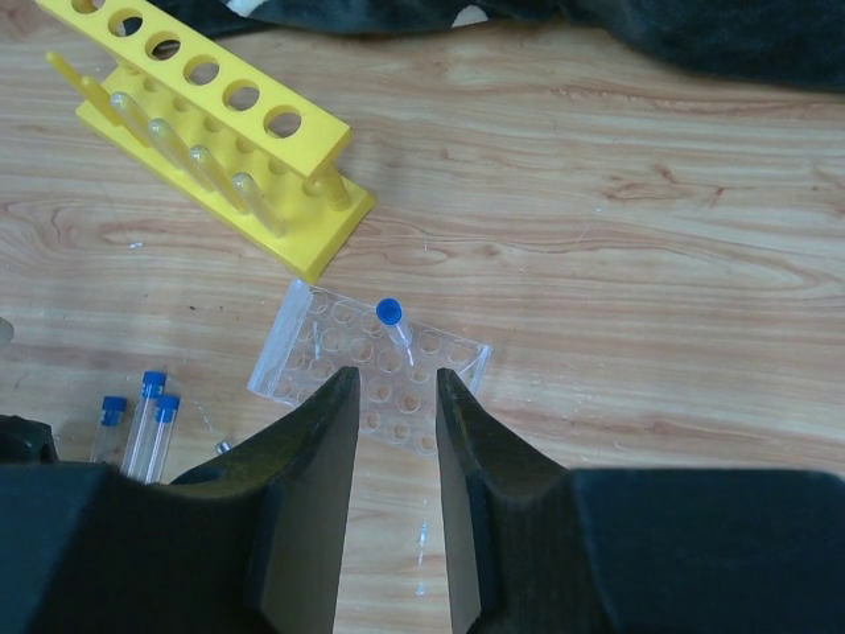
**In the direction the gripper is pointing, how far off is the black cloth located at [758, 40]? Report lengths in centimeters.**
approx. 26.8 cm

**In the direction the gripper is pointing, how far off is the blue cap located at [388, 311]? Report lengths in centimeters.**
approx. 9.2 cm

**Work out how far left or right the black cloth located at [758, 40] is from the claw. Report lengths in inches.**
right: 8.9 in

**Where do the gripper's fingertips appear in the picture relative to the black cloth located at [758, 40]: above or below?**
below

